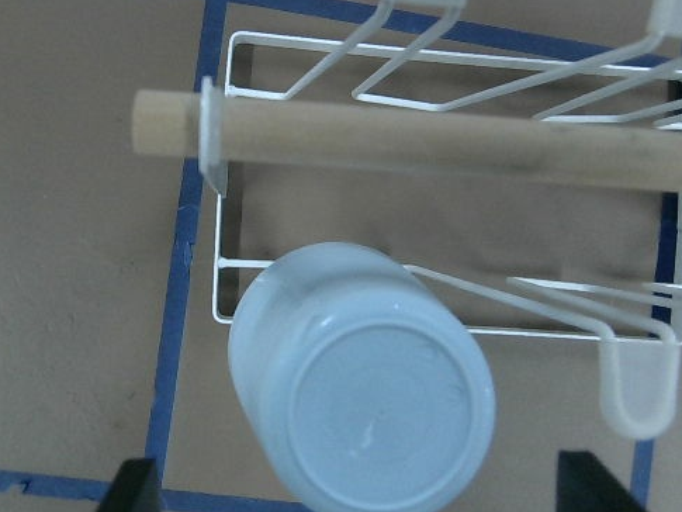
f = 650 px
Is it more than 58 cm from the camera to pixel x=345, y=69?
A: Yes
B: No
B
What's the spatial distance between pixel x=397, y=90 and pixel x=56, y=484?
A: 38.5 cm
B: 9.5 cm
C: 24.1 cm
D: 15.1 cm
C
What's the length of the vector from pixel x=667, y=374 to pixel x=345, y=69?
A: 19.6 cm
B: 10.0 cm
A
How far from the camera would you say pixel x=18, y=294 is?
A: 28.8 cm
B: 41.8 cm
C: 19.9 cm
A
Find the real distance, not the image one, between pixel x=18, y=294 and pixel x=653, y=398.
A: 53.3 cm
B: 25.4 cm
B
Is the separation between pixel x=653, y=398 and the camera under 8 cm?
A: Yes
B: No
B
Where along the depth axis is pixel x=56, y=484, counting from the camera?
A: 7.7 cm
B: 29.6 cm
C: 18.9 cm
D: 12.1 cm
B
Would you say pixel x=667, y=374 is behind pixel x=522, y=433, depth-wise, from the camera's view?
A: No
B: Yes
A
